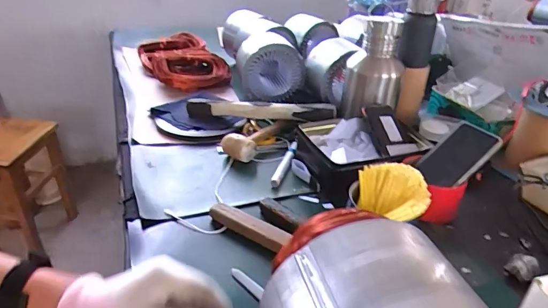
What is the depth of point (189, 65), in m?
1.095
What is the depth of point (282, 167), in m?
0.709
